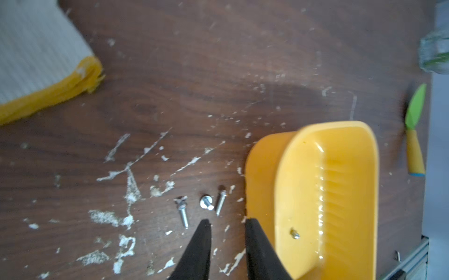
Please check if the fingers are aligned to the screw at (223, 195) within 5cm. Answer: Yes
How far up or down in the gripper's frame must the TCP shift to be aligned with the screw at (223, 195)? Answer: Down: 3.9cm
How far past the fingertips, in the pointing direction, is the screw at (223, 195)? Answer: 6.2cm
